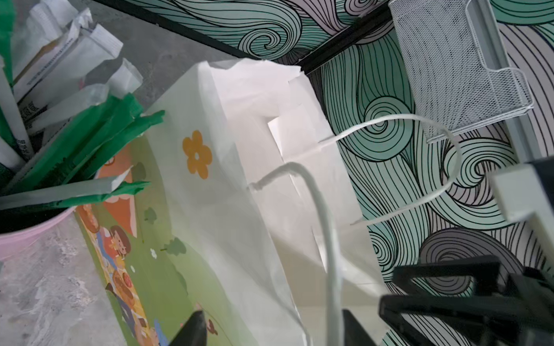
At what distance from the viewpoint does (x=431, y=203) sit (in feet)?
1.907

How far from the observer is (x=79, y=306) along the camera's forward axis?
0.910 feet

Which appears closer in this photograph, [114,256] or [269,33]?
[114,256]

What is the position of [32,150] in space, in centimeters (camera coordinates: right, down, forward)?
(-18.0, -1.6, 19.1)

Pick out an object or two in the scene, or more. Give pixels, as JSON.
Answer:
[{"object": "white cord handle", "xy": [334, 265]}]

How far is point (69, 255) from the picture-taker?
0.281 m

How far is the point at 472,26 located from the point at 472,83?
0.309 feet

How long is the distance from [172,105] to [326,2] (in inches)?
21.23

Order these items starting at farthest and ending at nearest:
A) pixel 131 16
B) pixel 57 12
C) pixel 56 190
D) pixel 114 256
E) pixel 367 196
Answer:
pixel 367 196 → pixel 131 16 → pixel 114 256 → pixel 56 190 → pixel 57 12

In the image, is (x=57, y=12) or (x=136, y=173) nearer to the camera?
(x=57, y=12)

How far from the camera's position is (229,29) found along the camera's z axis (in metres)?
0.562

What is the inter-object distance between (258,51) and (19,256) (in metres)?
0.579

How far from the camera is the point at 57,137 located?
166mm

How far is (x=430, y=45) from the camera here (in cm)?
50.1

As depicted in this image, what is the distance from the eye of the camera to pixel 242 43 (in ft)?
2.010

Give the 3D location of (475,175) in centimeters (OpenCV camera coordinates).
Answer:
(39.1, 0.4, 52.9)

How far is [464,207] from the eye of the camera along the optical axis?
1.787ft

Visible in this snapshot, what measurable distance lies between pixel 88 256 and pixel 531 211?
0.391 m
